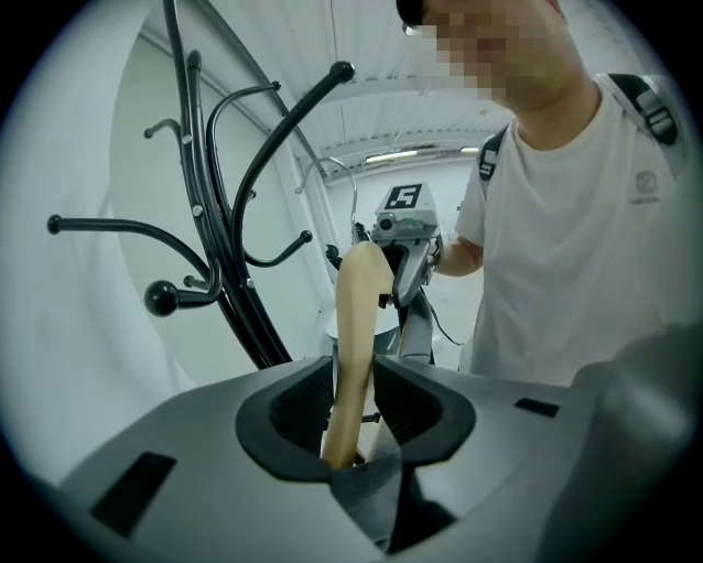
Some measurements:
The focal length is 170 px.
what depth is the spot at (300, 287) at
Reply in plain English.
About 1.5 m.
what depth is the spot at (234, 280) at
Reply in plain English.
About 0.2 m.
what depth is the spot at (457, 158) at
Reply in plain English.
About 3.4 m.
